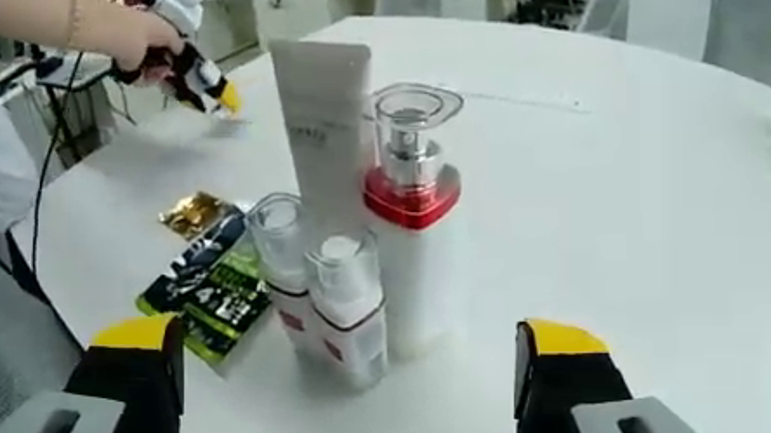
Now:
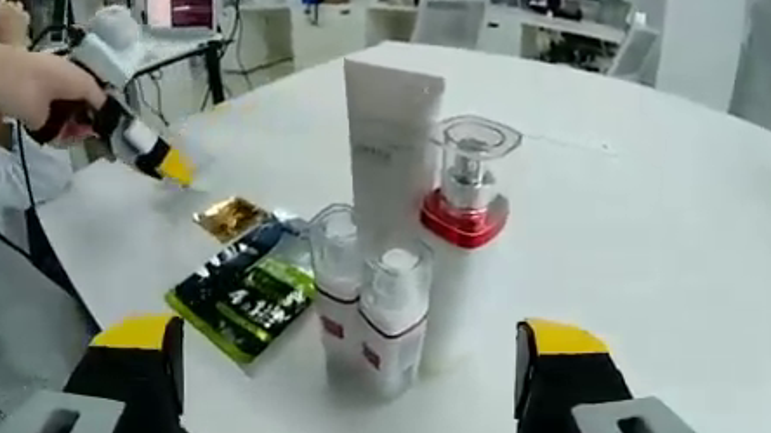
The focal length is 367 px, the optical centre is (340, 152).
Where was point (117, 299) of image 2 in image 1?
[90, 309]
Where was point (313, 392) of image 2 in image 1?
[286, 387]
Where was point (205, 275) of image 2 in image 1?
[172, 276]
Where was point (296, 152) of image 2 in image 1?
[257, 139]
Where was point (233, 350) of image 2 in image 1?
[203, 350]
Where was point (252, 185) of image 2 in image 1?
[214, 178]
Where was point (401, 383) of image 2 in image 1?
[371, 373]
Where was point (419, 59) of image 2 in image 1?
[377, 32]
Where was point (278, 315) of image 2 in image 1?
[245, 310]
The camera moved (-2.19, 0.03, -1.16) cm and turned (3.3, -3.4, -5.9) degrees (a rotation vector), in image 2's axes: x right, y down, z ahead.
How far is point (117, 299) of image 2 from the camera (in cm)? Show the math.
Match in image 1: (90, 309)
Lens distortion: too large to triangulate
Depth ≈ 27.1 cm
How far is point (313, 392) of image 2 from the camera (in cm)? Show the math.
Match in image 1: (286, 387)
Lens distortion: too large to triangulate
Depth ≈ 20.5 cm
